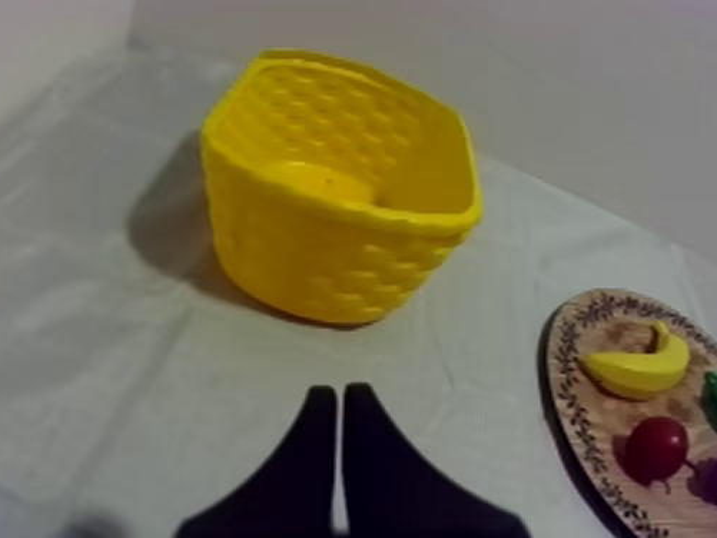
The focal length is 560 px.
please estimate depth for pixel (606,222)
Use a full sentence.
The distance from the camera to pixel (606,222) is 0.69 metres.
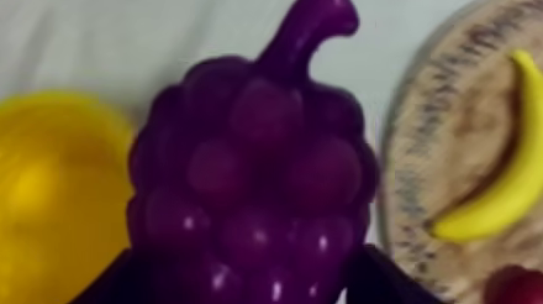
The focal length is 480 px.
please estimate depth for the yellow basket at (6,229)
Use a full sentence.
The distance from the camera to the yellow basket at (6,229) is 0.34 metres.
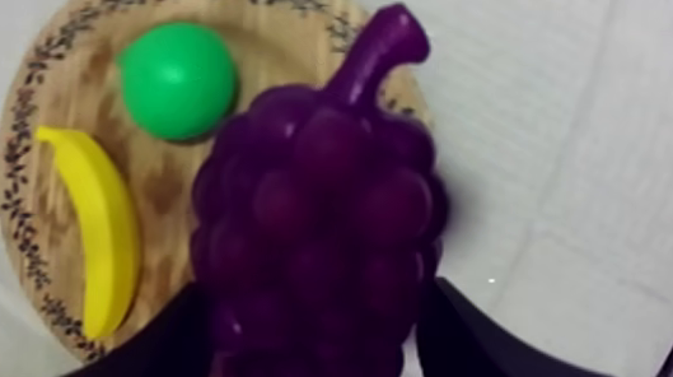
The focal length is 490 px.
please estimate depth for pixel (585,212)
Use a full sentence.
The distance from the camera to pixel (585,212) is 0.29 metres.
